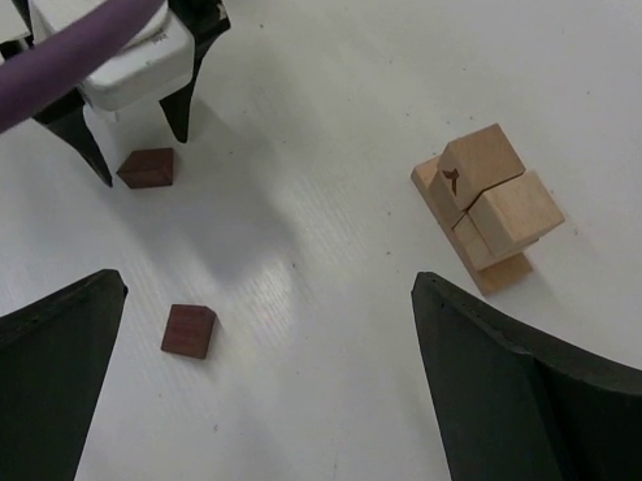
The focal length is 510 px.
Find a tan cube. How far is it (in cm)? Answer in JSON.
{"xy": [517, 211], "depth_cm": 25.0}
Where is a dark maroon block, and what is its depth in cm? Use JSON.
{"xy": [148, 168], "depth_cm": 33.6}
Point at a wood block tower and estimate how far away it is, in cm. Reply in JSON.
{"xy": [491, 207], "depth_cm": 25.3}
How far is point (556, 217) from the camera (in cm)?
24.8
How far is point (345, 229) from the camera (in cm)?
33.0
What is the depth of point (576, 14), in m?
0.367
